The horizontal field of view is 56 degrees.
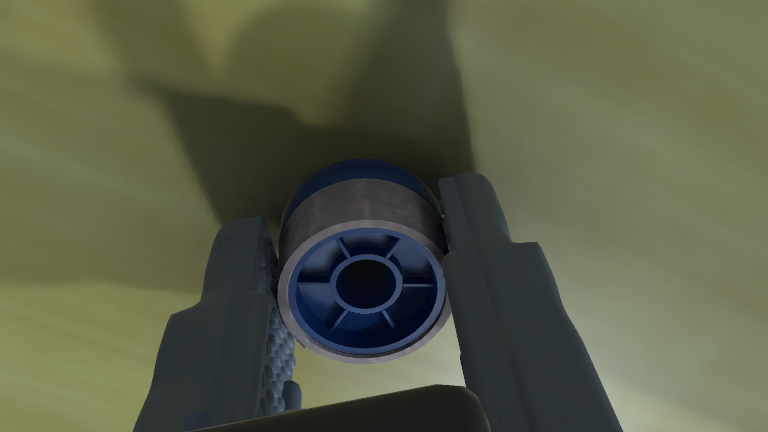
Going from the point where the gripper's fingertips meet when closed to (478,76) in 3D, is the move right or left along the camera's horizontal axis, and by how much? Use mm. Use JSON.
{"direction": "right", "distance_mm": 24}

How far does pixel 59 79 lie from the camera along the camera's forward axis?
0.475 ft

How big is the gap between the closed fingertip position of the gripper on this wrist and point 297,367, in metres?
0.045

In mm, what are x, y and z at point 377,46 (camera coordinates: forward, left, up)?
(145, 1, 34)

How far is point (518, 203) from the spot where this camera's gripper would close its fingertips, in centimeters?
3.7

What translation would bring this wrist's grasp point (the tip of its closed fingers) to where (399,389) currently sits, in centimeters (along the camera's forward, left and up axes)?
(3.3, -0.9, -3.8)

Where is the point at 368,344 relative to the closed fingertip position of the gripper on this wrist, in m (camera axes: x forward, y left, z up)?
(-0.005, -0.001, -0.020)

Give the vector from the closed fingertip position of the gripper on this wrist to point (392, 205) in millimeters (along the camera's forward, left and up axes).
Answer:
(-17, -6, 10)

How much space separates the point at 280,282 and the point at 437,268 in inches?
1.22

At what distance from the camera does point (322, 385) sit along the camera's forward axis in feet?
0.620

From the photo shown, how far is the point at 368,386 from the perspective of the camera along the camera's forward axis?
0.624 ft

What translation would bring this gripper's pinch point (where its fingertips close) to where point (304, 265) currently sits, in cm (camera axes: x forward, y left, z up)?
(-1.1, 1.2, -0.3)

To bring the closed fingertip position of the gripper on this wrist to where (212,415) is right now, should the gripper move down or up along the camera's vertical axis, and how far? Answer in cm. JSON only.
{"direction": "down", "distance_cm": 2.1}

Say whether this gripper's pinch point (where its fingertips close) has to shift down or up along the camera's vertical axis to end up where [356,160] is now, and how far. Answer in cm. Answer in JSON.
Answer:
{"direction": "up", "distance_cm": 1.9}

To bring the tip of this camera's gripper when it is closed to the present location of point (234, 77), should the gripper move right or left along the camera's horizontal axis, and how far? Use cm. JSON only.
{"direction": "left", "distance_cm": 2.6}

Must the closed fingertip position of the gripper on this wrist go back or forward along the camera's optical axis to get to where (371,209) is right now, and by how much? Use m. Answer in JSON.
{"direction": "back", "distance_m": 0.020}

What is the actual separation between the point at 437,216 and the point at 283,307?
3.7 centimetres

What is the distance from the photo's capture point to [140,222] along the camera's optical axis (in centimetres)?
16.2

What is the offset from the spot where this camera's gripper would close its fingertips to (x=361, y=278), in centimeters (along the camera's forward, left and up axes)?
(0.2, 0.1, -0.6)

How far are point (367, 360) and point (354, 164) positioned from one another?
4.1 cm
